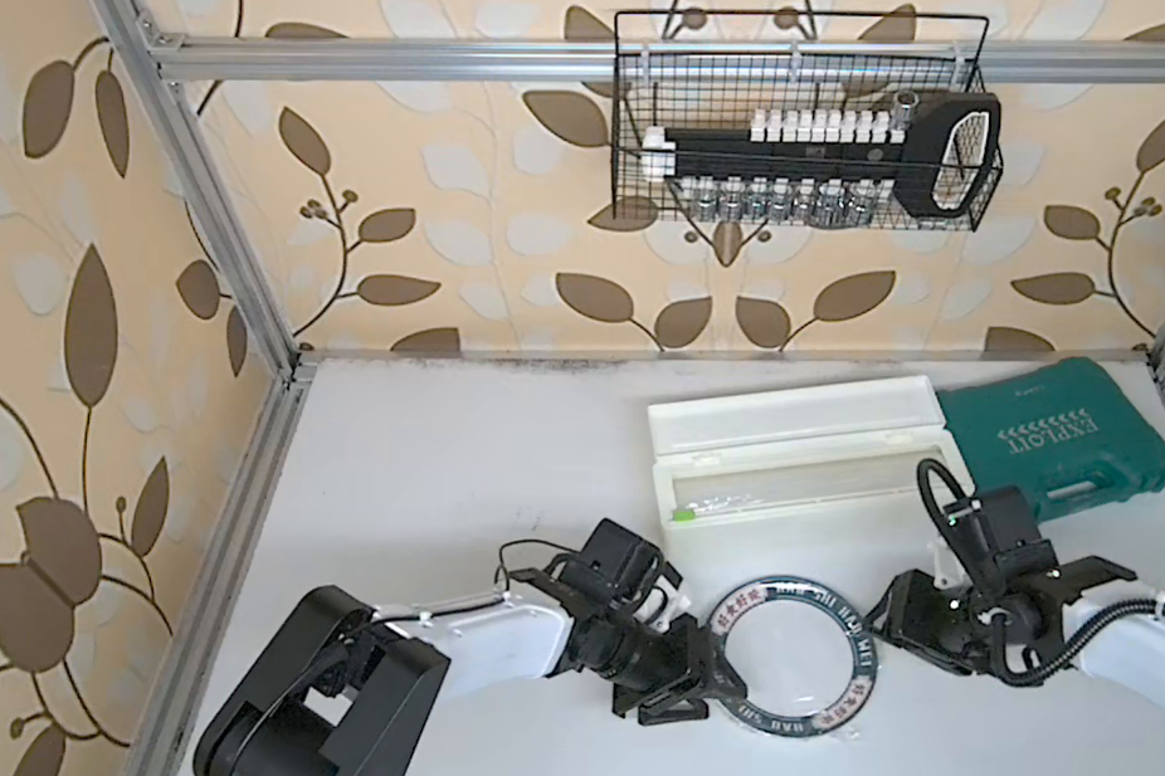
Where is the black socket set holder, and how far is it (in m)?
(939, 154), 0.855 m
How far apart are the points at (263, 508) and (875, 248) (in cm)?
80.4
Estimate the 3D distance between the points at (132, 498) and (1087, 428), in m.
1.05
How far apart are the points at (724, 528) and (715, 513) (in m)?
0.02
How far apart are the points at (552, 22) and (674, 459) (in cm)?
46.7
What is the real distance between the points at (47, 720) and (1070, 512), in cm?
104.6
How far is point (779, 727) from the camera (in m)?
0.89
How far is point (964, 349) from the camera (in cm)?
126.3
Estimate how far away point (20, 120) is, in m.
0.79
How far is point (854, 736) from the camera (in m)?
0.90
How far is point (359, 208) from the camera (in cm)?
109.4
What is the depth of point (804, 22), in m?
0.92
